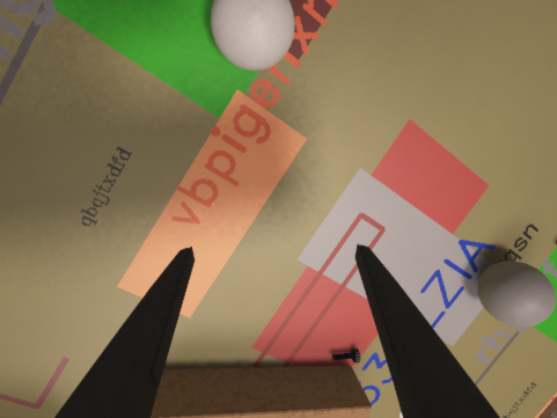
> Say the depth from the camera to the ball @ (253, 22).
around 12.5 centimetres
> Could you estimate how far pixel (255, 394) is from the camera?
around 19.3 centimetres
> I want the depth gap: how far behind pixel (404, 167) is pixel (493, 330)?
around 5.0 centimetres
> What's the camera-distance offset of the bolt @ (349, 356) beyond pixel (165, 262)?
around 3.4 centimetres
